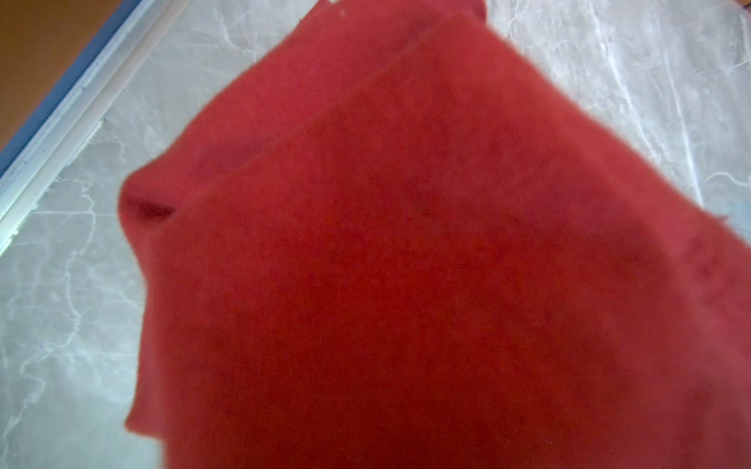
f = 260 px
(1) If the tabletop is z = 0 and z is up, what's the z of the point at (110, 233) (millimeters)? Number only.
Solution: 0
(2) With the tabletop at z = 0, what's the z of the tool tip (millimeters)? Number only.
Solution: 45
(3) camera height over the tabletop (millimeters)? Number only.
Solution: 143
